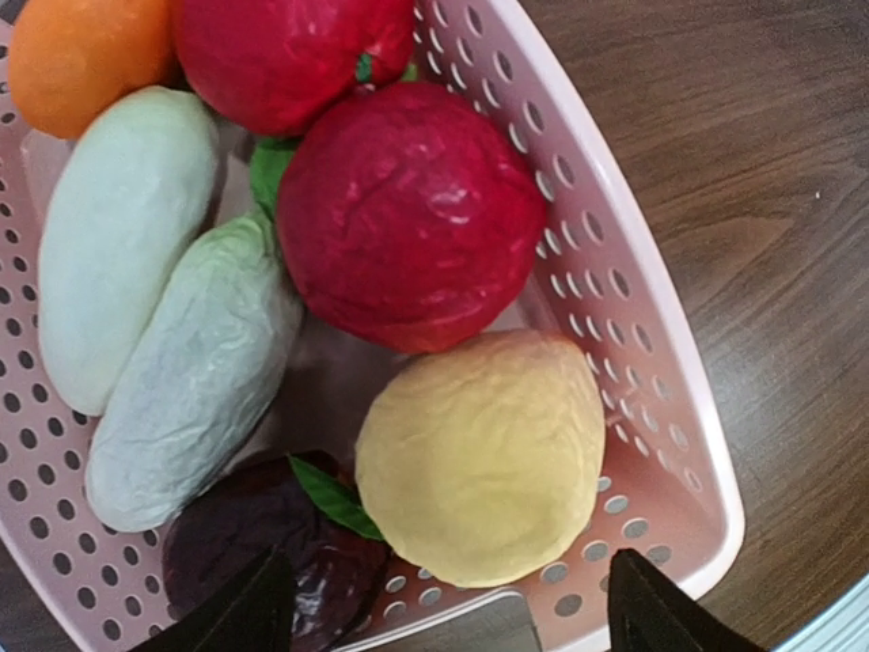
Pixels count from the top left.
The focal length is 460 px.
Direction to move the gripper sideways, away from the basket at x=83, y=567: right.
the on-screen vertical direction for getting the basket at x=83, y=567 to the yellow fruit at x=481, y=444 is up
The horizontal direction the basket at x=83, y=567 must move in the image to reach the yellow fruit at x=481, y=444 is right.
